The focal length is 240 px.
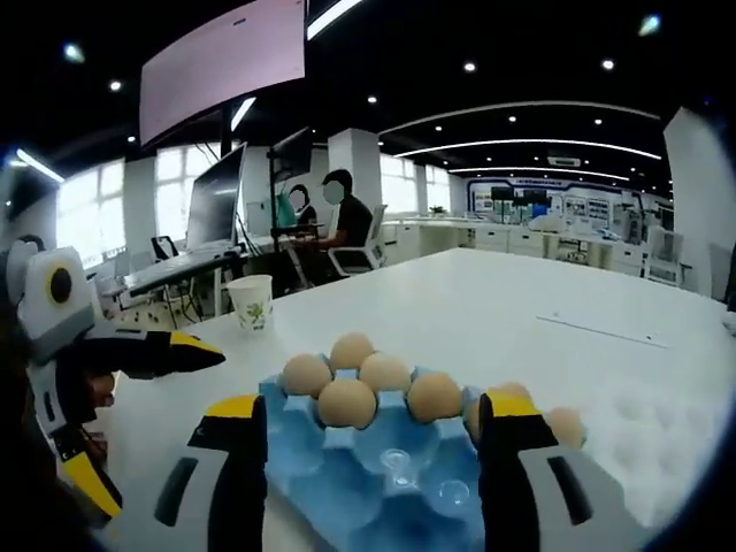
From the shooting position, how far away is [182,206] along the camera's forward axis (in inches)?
123.31

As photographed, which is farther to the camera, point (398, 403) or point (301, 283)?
point (301, 283)

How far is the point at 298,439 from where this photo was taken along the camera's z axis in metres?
0.140

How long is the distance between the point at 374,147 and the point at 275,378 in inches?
191.04

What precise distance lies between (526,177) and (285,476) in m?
7.444

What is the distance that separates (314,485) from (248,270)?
203.0 centimetres

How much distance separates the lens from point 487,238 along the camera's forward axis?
2438mm

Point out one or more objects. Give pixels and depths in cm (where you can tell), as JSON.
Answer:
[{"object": "blue egg tray", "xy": [345, 466], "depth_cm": 11.2}, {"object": "pale white tray", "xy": [656, 426]}]

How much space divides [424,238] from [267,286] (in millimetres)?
3065

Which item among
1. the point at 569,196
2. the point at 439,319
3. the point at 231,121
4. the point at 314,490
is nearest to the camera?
the point at 314,490

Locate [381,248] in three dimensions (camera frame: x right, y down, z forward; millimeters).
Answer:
(85, -333, 2205)

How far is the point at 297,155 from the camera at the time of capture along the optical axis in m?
1.464

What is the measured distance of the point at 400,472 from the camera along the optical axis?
0.319 feet

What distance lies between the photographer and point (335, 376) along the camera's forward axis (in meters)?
0.188

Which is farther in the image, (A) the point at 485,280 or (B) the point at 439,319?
(A) the point at 485,280

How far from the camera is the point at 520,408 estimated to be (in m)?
0.079

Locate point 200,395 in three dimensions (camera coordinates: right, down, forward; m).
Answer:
(-0.190, 0.122, 0.199)

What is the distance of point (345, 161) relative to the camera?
12.994 ft
